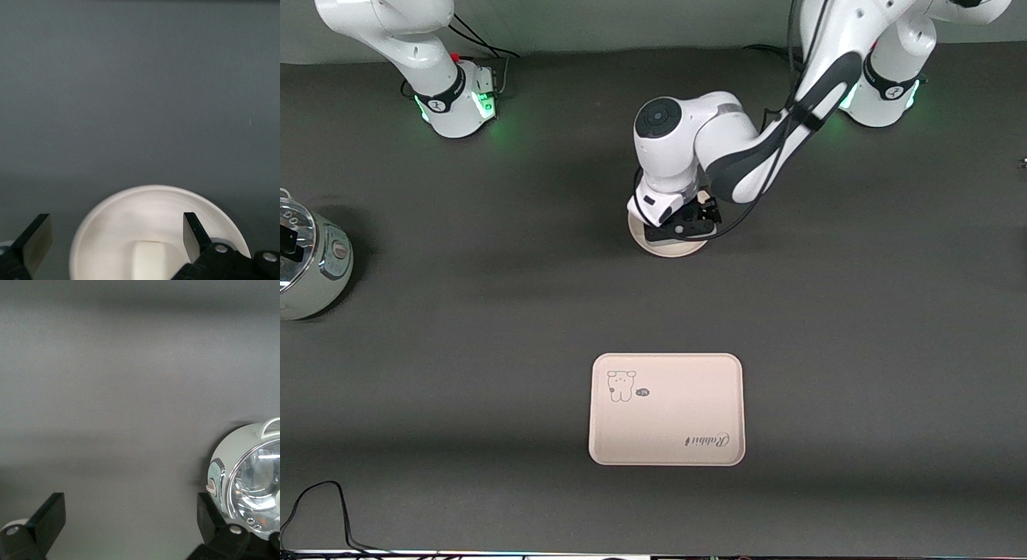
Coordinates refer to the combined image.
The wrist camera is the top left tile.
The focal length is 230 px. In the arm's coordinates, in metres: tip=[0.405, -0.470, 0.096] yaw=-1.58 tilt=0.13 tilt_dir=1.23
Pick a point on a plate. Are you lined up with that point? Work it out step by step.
Plate: at (113, 224)
Going straight down, the gripper lands at: (132, 194)
Gap right in the picture: about -0.024 m
Gap up in the picture: about -0.036 m
Picture right, in the arm's axes = (cos(yaw), sin(yaw)) = (cos(-1.58), sin(-1.58)) = (-0.009, -1.000)
Picture up, in the arm's axes = (-sin(yaw), cos(yaw)) = (1.000, -0.009)
Move = gap right * picture right + gap up * picture up = -0.024 * (-0.009, -1.000) + (-0.036) * (1.000, -0.009) = (-0.036, 0.024) m
Target = tip + move = (0.405, -0.470) + (-0.036, 0.024) = (0.369, -0.446) m
Length of the move = sqrt((-0.036)^2 + 0.024^2) = 0.043 m
Lined up (within 0.02 m)? 0.043 >= 0.02, so no
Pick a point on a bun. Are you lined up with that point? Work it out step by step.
Bun: at (151, 260)
Going straight down, the gripper lands at: (132, 194)
Gap right in the picture: about 0.018 m
Gap up in the picture: about -0.082 m
Picture right, in the arm's axes = (cos(yaw), sin(yaw)) = (cos(-1.58), sin(-1.58)) = (-0.009, -1.000)
Picture up, in the arm's axes = (-sin(yaw), cos(yaw)) = (1.000, -0.009)
Move = gap right * picture right + gap up * picture up = 0.018 * (-0.009, -1.000) + (-0.082) * (1.000, -0.009) = (-0.082, -0.017) m
Target = tip + move = (0.405, -0.470) + (-0.082, -0.017) = (0.323, -0.487) m
Length of the move = sqrt((-0.082)^2 + (-0.017)^2) = 0.084 m
Lined up (within 0.02 m)? 0.084 >= 0.02, so no
